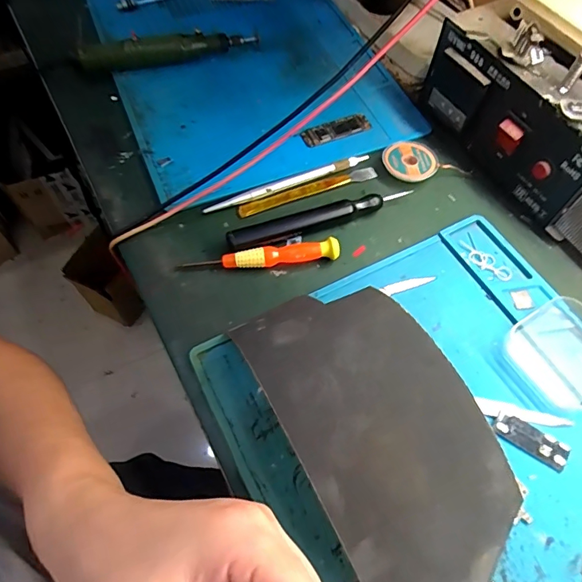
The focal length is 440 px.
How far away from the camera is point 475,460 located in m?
0.227

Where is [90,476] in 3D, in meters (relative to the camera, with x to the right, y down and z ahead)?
(-0.097, 0.090, 0.214)

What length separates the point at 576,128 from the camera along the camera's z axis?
28.3 cm

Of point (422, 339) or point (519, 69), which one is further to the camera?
point (519, 69)

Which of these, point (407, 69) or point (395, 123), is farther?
point (407, 69)

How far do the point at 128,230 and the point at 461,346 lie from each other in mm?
251

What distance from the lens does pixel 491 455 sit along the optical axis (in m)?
0.230

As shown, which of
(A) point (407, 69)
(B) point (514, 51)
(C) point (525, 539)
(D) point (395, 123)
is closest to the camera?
(C) point (525, 539)

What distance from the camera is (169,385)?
104.2 centimetres

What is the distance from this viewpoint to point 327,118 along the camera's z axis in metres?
0.389

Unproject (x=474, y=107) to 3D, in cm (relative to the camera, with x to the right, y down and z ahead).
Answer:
(13.8, -13.9, 33.4)

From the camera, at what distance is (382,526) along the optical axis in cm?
21.3

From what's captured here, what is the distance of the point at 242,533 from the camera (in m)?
0.171

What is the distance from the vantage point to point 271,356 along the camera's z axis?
0.810 feet

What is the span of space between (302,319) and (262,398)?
55 mm

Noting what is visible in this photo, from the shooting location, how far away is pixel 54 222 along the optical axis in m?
1.139

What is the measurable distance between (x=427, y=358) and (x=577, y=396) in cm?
11.5

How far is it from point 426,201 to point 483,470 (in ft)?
0.682

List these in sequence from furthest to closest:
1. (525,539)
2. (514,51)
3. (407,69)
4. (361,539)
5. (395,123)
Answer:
1. (407,69)
2. (395,123)
3. (514,51)
4. (525,539)
5. (361,539)

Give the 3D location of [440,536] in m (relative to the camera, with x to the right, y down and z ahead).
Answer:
(0.074, 0.122, 0.219)

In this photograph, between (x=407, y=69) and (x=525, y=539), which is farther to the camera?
(x=407, y=69)

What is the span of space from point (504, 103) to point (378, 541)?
0.975 ft

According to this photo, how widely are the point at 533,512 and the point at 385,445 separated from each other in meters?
0.103
